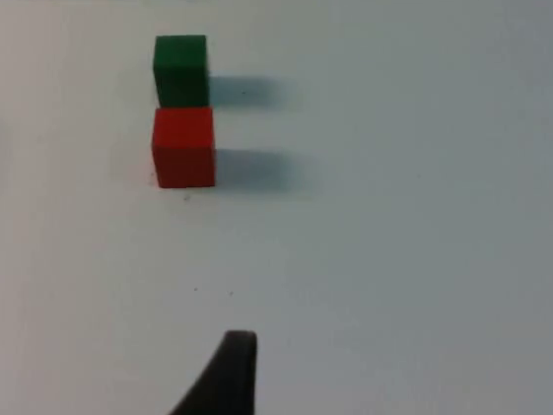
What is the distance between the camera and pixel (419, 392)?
39.7 cm or so.
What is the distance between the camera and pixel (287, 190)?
51.8 cm or so.
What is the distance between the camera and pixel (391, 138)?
56.2 cm or so.
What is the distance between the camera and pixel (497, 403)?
39.3 cm or so.
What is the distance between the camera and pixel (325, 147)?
55.4 cm or so.
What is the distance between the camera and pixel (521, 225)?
49.4 cm or so.
